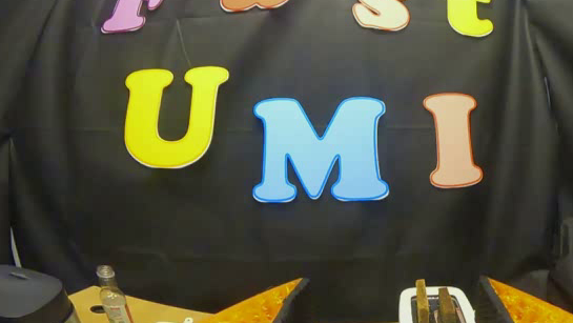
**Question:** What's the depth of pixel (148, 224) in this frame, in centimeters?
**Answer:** The camera is 93.7 cm from pixel (148, 224).

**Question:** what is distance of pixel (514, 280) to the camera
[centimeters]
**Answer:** I'd estimate 80.7 cm.

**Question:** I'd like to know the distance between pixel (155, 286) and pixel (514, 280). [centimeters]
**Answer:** Estimated: 109.9 cm.

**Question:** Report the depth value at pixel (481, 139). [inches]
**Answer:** That's 35.3 in.

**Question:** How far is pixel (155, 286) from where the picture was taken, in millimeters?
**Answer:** Looks like 920 mm.

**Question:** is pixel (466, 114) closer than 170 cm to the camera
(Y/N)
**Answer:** Y

